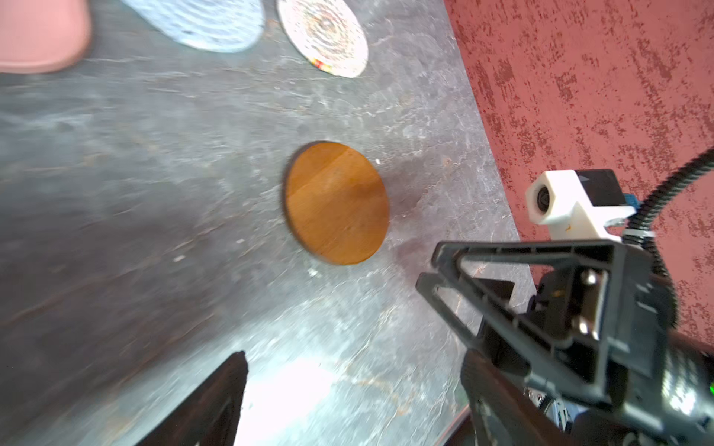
Q1. Find the real distance, not the image one, between pixel (57,50) and pixel (456,408). I need it in m. No need to be exact. Digits only.
A1. 0.42

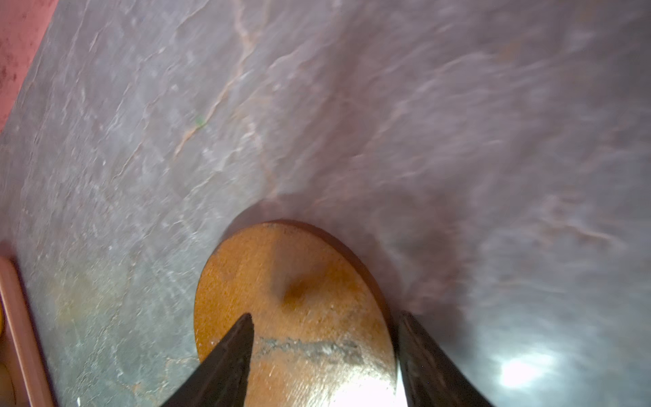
Q2. Find the real distance, not the image one, between pixel (275,28) and pixel (371,330). I need it in m. No need to be exact. Digits only.
A2. 0.14

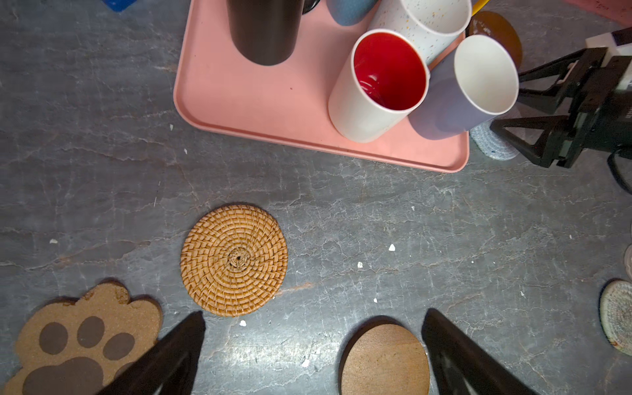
Q3. Find the real distance, not the image one, between pixel (409,190) and pixel (138,154). I need it in m. No need to be exact. Digits only.
A3. 0.32

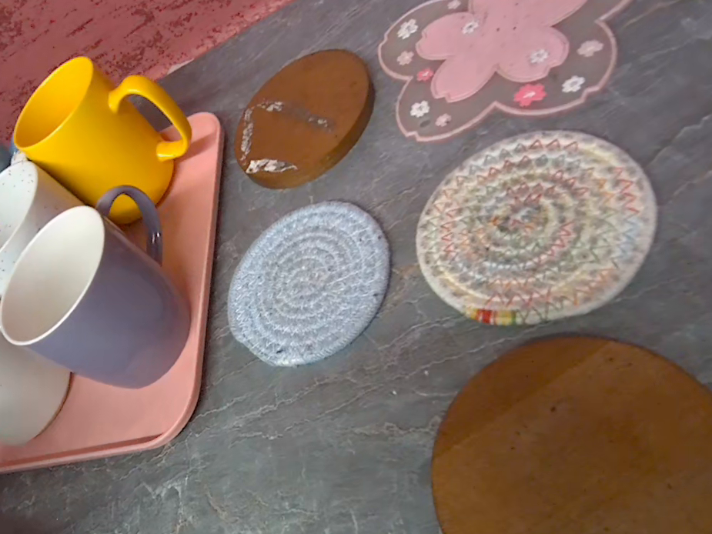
Q4. Find the real distance, not the image one, between pixel (699,191) and pixel (536,412). I need it in m. No need to be exact. Digits only.
A4. 0.12

